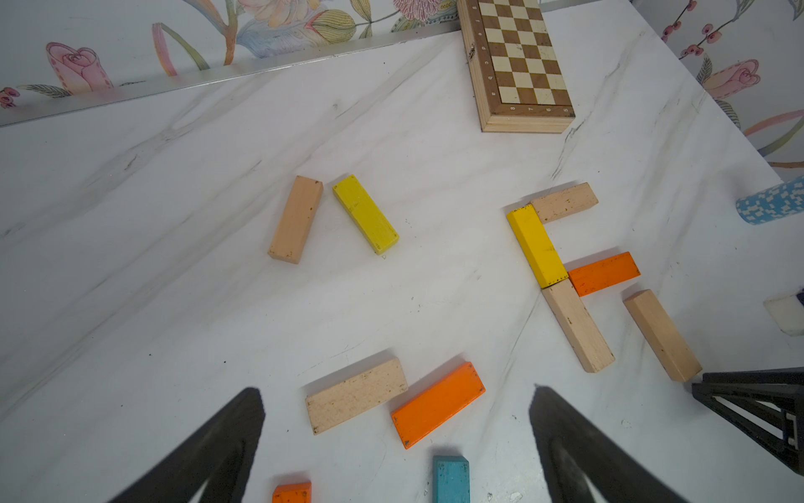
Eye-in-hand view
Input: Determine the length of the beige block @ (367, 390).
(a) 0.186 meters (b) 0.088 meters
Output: (b)
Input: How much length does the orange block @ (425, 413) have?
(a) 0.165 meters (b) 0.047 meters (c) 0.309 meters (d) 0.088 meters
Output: (d)
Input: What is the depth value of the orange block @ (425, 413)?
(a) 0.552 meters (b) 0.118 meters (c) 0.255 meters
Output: (c)
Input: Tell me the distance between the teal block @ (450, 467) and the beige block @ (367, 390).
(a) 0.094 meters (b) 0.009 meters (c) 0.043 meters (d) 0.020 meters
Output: (a)
